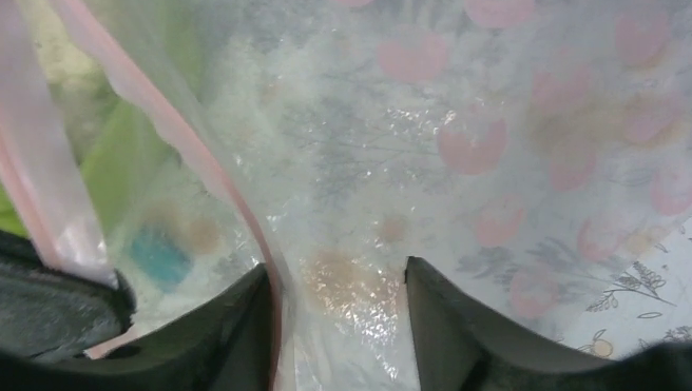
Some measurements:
Distance of the surface at (x=15, y=258) from the lens in inches? Answer: about 4.4 in
Which of the surface at (x=242, y=236) and the surface at (x=650, y=60) is the camera farther from? Answer: the surface at (x=242, y=236)
Say how far the surface at (x=242, y=236) is from the surface at (x=62, y=204). [inches] Answer: about 8.4 in
camera-to-surface at (x=590, y=98) minus camera-to-surface at (x=62, y=204) in inches? Answer: about 6.0 in
What's the 3D distance the surface at (x=590, y=98) to the surface at (x=15, y=258) in inches? Answer: about 11.0 in
Estimate the camera's range to the surface at (x=299, y=366). [inches] Answer: about 11.7 in
Is it more than 7 in from the camera to the surface at (x=532, y=345)? (Y/N) Answer: N
